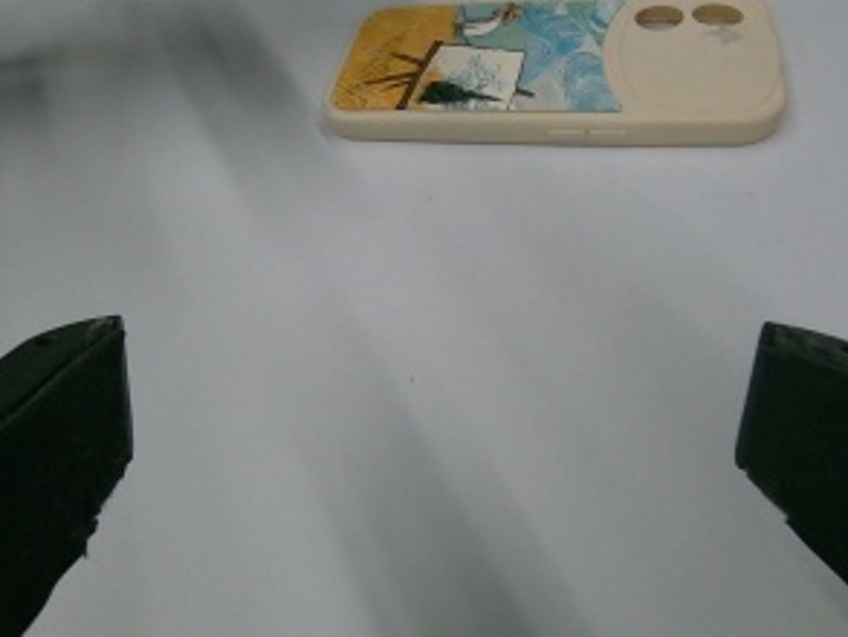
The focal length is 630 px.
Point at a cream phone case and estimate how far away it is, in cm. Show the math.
Location: (641, 68)
Opposite edges: (340, 69), (779, 69)
Apparent size = 779 - 340 = 439 px
True size ≈ 16.4 cm
Distance = focal length × true size / apparent size = 630 × 16.4 / 439 = 23.5 cm
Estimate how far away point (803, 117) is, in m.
0.217
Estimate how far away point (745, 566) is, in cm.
14.3
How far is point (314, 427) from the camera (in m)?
0.186
